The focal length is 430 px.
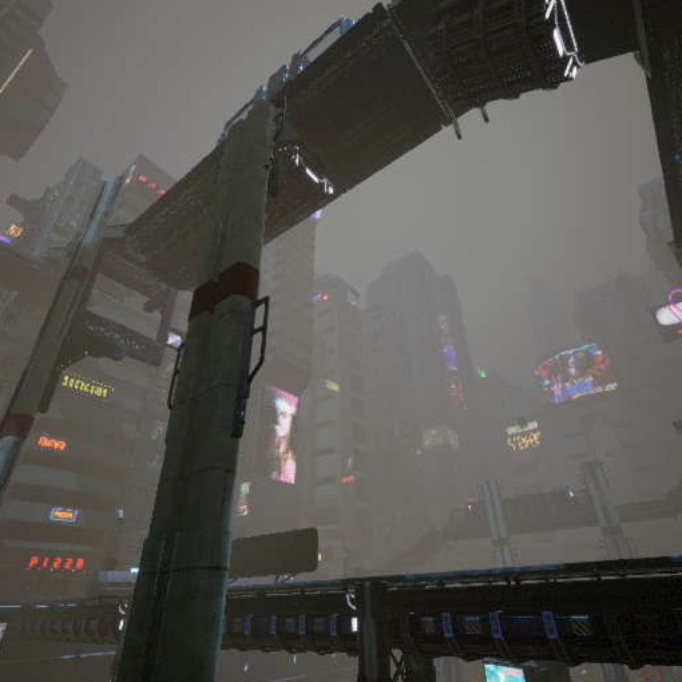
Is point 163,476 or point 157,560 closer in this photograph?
point 157,560

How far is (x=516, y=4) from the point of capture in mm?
12540

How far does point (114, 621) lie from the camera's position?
2089cm

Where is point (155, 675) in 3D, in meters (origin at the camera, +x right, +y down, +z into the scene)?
(-3.09, 5.55, 7.19)

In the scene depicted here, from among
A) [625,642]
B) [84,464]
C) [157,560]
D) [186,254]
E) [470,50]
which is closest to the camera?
[157,560]

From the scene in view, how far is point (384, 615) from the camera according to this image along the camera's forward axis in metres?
13.0

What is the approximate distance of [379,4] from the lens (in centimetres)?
1549

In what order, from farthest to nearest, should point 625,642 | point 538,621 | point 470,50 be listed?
1. point 470,50
2. point 538,621
3. point 625,642

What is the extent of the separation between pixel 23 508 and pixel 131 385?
1539cm

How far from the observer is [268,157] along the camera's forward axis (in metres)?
13.8

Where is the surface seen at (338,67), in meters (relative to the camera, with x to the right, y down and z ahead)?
(-0.11, -10.96, 16.90)

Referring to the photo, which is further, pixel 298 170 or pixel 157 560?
pixel 298 170

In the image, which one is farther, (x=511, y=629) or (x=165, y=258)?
(x=165, y=258)

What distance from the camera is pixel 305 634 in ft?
46.7

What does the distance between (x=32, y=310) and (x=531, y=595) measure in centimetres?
5044

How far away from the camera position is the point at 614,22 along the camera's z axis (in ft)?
43.6

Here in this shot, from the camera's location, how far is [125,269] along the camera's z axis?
31.6m

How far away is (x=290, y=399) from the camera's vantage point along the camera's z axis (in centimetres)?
7464

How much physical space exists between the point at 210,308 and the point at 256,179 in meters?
4.63

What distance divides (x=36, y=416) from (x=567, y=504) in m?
64.1

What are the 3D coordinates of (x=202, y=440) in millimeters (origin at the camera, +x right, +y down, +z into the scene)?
(-2981, 2116, 9188)

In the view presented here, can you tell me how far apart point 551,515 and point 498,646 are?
2224 inches

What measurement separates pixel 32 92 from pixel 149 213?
53.2m
